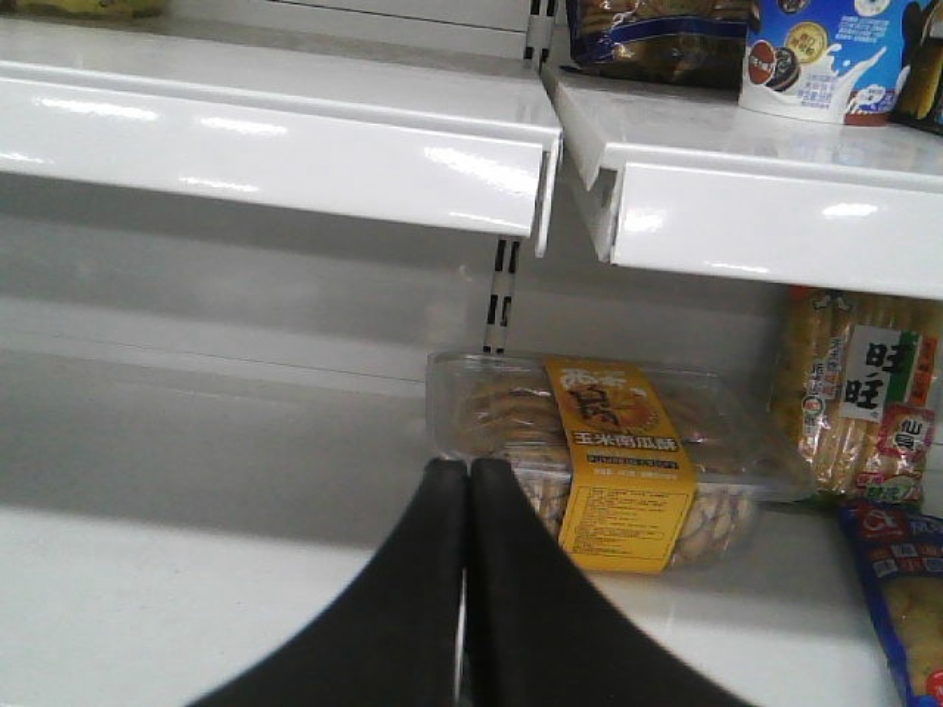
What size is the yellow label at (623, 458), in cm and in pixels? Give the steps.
Physical size: about 15.3 cm
Edge pixels: (616, 363), (633, 572)
Size in pixels = sqrt((633 - 616)^2 + (572 - 363)^2) = 210 px
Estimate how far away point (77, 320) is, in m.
0.646
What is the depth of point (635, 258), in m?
0.201
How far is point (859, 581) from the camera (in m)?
0.502
